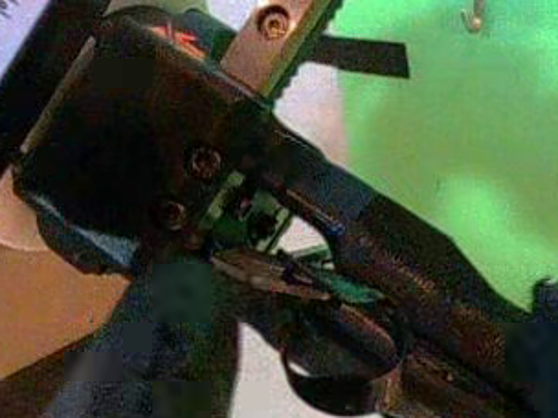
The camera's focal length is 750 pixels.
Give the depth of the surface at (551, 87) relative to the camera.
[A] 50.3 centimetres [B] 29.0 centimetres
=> [B] 29.0 centimetres
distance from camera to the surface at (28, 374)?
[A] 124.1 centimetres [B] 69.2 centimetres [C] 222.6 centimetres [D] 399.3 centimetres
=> [B] 69.2 centimetres
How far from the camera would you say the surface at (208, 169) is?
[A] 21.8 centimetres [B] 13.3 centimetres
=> [B] 13.3 centimetres
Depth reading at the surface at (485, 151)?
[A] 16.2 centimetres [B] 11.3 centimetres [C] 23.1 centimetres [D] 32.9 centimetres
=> [D] 32.9 centimetres
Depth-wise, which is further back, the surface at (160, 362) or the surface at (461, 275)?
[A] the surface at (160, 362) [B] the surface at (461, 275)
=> [B] the surface at (461, 275)
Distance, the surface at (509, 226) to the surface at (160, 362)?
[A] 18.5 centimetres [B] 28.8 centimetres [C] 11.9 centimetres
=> [B] 28.8 centimetres
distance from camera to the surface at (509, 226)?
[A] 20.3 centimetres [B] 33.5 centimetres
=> [B] 33.5 centimetres
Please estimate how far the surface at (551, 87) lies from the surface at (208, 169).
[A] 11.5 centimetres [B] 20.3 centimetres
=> [B] 20.3 centimetres
